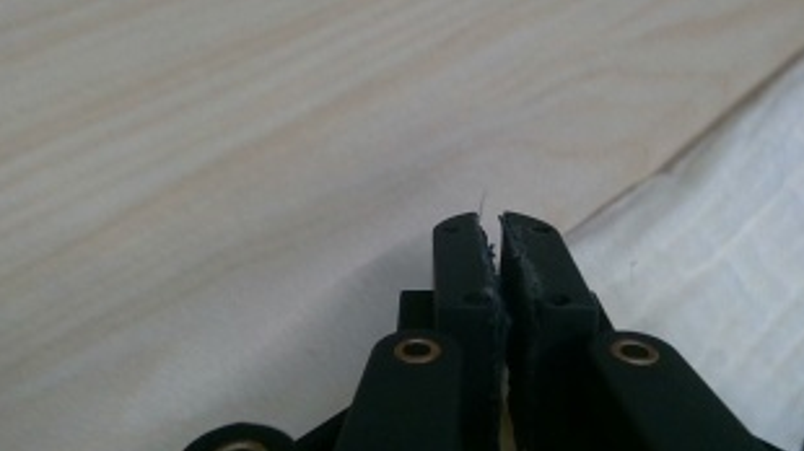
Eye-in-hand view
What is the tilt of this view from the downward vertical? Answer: 28°
